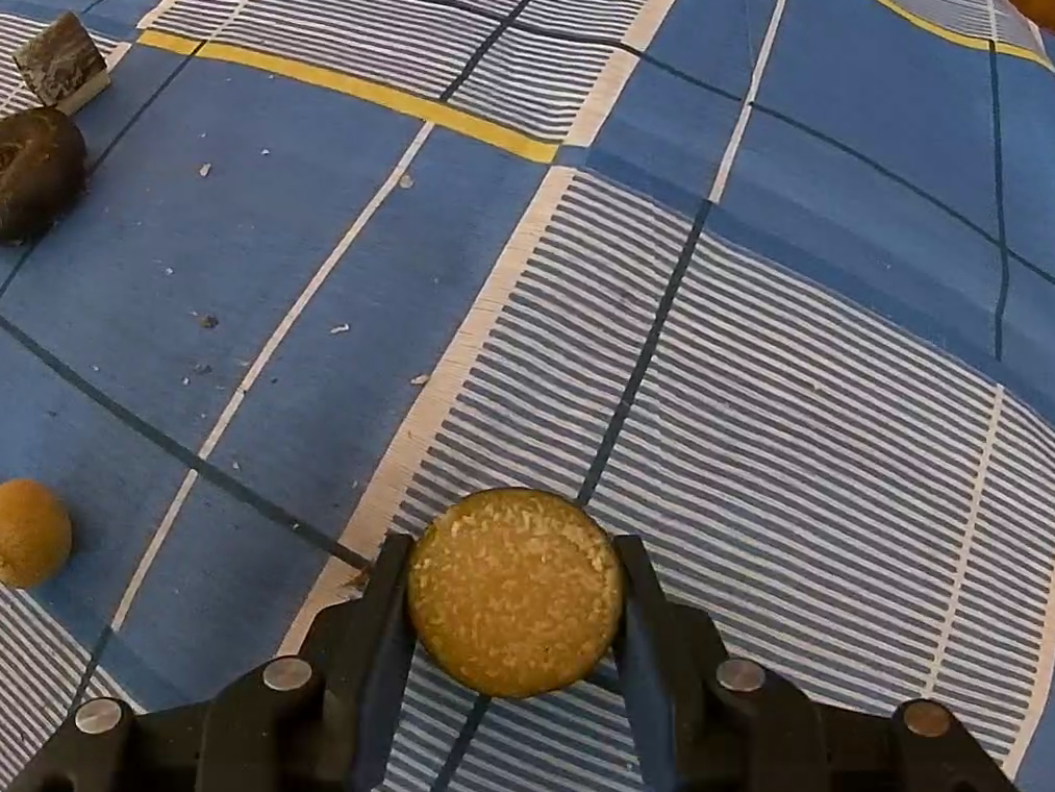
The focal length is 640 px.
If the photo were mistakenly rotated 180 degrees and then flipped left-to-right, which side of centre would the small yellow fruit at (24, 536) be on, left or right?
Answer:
left
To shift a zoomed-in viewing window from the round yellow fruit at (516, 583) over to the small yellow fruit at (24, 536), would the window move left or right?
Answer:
left
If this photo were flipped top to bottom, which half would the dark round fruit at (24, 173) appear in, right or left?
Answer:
left
